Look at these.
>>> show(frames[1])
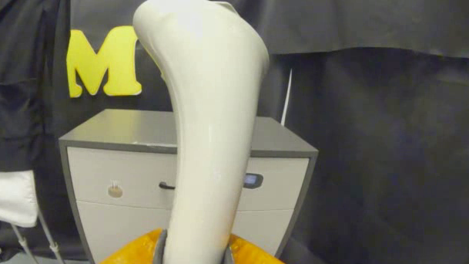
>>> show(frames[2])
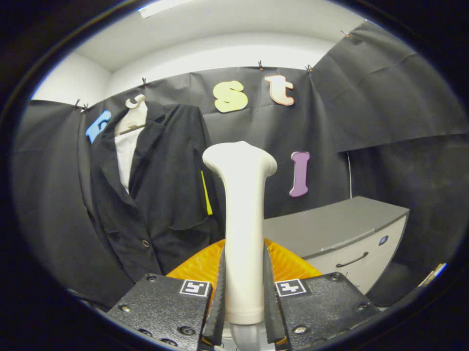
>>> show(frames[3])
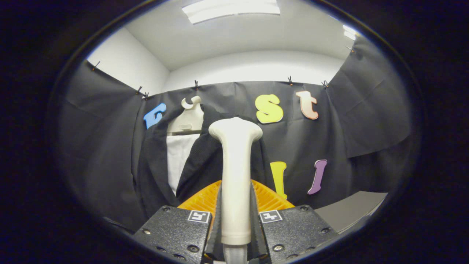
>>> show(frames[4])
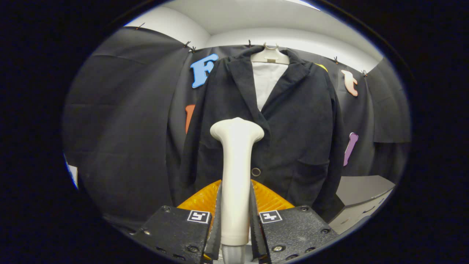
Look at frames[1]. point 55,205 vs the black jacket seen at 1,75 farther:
point 55,205
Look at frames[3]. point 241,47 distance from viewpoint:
1.216 m
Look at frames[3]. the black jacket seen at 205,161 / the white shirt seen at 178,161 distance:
0.081 m
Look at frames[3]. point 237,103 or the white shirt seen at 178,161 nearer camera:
the white shirt seen at 178,161
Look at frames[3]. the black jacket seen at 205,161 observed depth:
0.259 m
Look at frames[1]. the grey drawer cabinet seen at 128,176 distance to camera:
0.457 m
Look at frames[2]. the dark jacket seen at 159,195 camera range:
0.353 m
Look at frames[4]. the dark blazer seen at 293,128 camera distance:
0.253 m
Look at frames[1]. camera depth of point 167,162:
0.459 m
